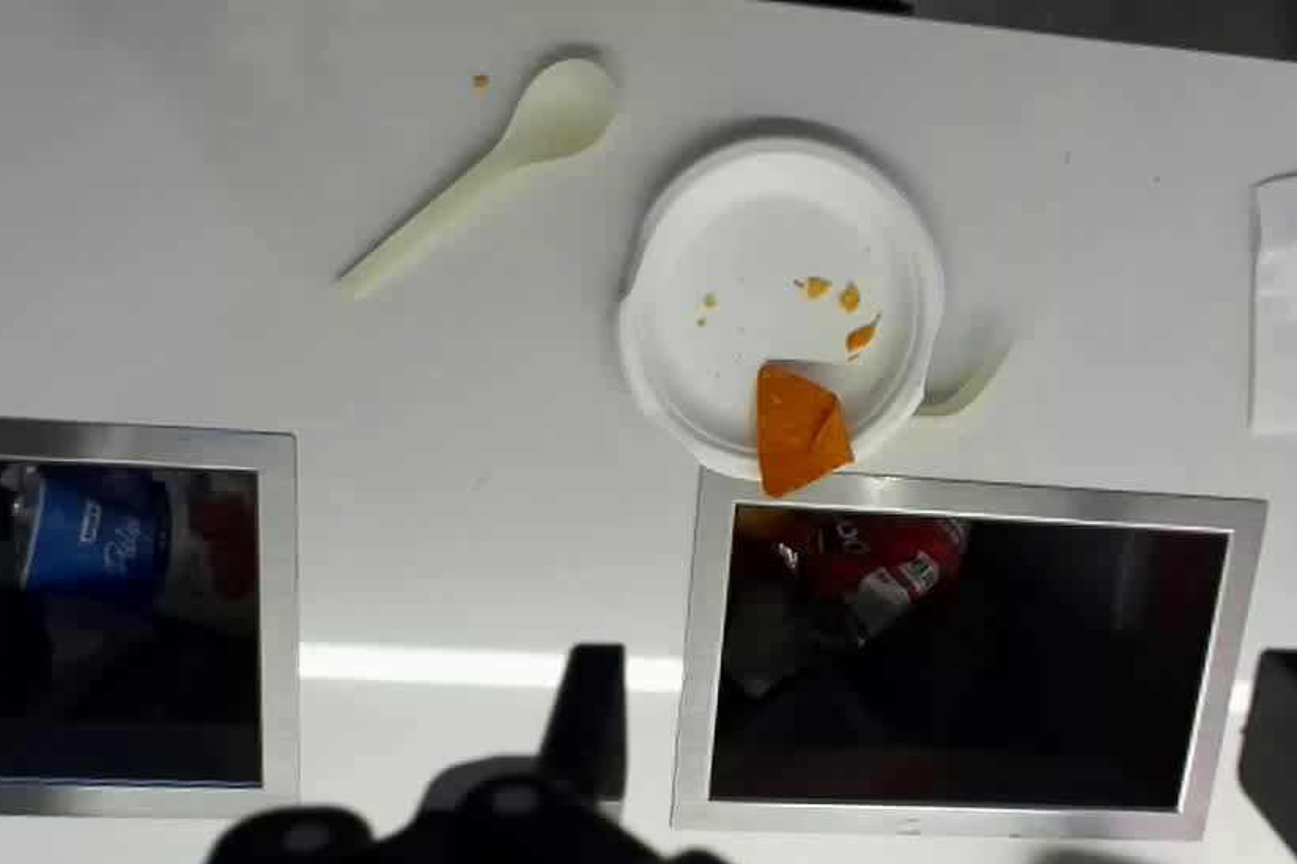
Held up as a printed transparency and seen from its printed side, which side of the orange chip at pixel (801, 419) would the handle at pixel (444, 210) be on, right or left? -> left
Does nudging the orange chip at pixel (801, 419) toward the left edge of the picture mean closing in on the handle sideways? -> yes
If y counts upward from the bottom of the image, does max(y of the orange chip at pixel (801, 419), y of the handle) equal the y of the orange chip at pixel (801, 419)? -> no
